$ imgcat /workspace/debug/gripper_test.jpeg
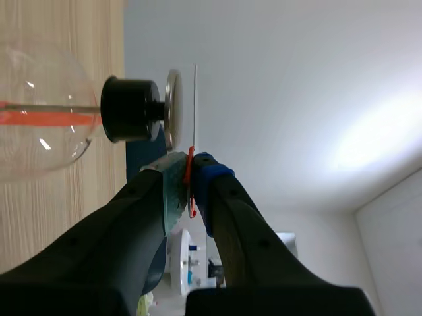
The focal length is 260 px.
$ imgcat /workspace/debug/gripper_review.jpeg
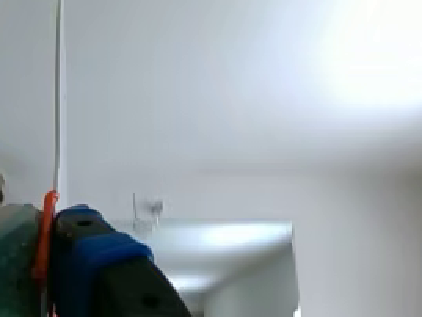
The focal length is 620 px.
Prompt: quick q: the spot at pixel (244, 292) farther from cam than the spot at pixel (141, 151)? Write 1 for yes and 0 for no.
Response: 1

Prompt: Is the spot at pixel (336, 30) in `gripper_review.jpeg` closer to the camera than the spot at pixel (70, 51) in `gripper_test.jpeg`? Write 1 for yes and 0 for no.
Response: 0

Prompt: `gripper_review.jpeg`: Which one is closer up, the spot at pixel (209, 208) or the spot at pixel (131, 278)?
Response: spot at pixel (131, 278)

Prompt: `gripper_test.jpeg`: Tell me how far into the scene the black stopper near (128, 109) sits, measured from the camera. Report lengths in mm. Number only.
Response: 136

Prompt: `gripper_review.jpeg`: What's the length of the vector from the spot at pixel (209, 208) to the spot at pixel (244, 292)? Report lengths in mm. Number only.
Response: 621

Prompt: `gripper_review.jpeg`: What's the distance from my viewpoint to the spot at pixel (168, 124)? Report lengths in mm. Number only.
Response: 2276

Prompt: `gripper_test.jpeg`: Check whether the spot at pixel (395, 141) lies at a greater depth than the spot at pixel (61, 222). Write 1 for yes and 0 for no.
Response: 1

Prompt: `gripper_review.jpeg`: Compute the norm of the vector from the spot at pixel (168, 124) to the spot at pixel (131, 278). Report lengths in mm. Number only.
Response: 2188

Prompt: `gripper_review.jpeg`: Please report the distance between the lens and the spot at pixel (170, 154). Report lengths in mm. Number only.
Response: 2549

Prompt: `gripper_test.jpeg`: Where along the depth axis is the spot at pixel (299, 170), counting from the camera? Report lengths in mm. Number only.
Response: 1949

